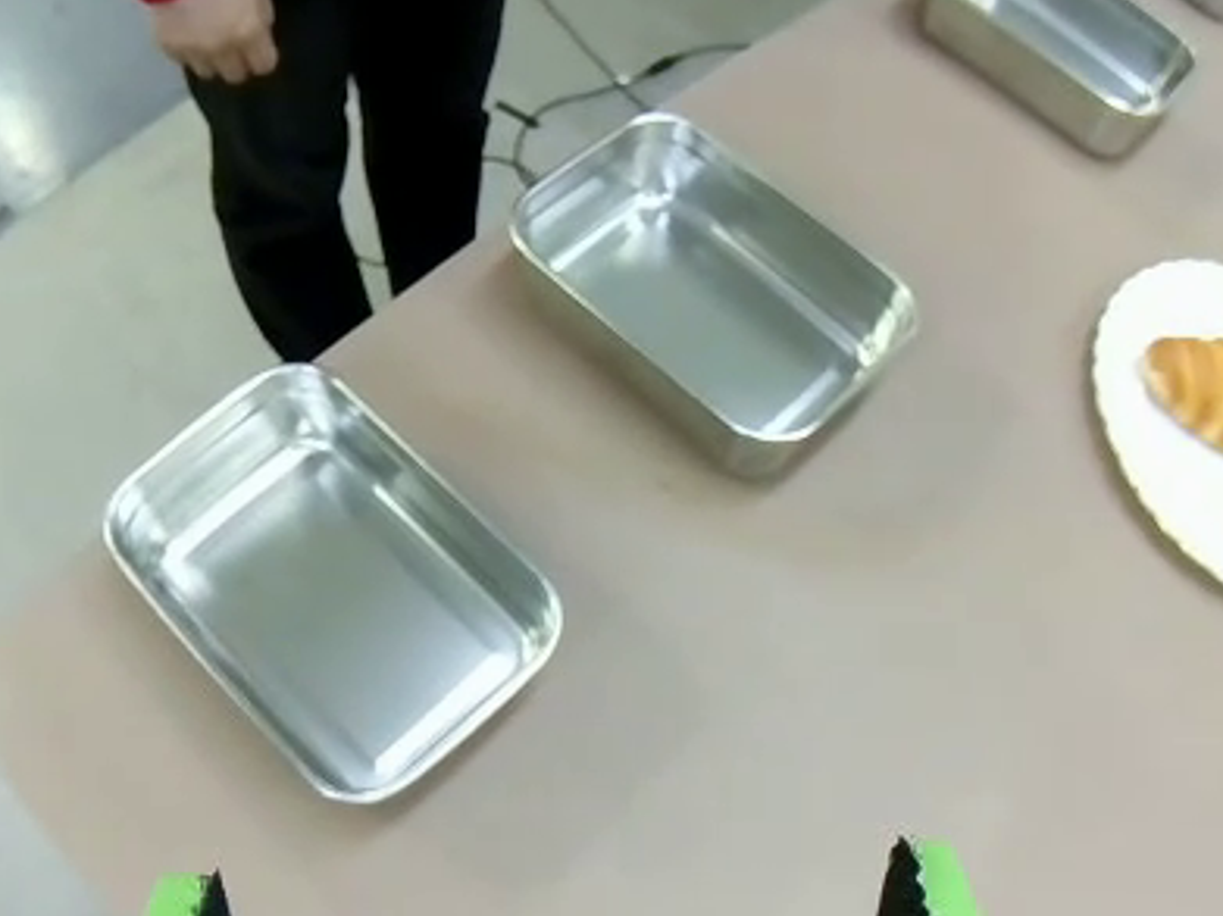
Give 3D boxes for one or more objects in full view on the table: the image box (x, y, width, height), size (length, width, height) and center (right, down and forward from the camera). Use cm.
- rectangular metal tray: [103, 366, 457, 437], [18.0, 13.2, 4.6], [-12.5, 5.3, 48.7] cm
- rectangular metal tray: [513, 113, 403, 365], [18.5, 14.5, 5.5], [4.5, -8.2, 57.0] cm

